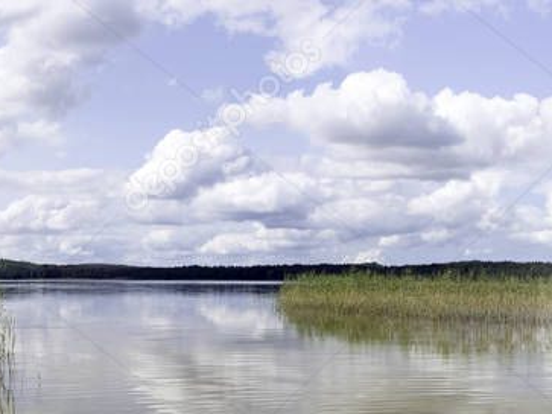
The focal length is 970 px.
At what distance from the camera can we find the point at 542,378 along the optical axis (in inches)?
729

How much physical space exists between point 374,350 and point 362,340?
10.5 feet

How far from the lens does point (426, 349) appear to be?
23643mm

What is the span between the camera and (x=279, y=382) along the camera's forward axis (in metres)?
17.0

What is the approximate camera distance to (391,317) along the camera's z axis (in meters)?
35.4

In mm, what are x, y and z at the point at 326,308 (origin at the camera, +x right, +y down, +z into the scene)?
(1949, 4072, 39758)

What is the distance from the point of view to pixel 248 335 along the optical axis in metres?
28.7

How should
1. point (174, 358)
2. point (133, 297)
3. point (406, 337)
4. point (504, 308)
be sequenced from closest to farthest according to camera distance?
point (174, 358) → point (406, 337) → point (504, 308) → point (133, 297)

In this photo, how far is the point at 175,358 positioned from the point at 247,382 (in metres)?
4.41

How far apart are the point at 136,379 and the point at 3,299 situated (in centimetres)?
3985

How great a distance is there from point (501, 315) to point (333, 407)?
19.5m

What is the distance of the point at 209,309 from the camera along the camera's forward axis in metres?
46.2

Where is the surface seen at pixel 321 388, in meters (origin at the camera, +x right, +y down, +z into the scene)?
(0.73, 3.01, 16.32)

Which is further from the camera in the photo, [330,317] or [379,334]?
[330,317]

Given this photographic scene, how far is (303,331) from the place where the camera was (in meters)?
30.0

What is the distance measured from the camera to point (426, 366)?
20081 millimetres

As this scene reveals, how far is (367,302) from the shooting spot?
37.4 metres

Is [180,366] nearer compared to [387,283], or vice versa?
[180,366]

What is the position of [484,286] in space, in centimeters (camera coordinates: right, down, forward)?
(720, 280, 3545)

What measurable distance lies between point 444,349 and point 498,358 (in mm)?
2028

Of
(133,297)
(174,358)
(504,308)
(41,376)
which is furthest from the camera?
(133,297)

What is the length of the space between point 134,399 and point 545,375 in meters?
8.36

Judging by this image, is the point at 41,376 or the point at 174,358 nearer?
the point at 41,376
